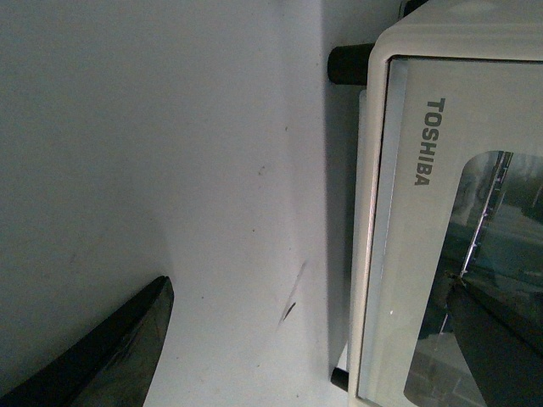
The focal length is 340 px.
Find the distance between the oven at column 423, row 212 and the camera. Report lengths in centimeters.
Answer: The distance from the camera to the oven at column 423, row 212 is 16.0 cm.
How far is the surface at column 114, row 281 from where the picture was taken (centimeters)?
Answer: Seen from the camera, the surface at column 114, row 281 lies at a depth of 8.5 cm.
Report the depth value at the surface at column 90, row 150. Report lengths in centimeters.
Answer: The distance between the lens and the surface at column 90, row 150 is 7.2 cm.
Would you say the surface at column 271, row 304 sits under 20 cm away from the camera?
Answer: yes
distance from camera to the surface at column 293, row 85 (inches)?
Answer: Relative to the camera, the surface at column 293, row 85 sits at a depth of 5.4 in.
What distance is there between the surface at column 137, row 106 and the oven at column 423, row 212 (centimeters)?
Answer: The surface at column 137, row 106 and the oven at column 423, row 212 sit about 13.5 cm from each other.
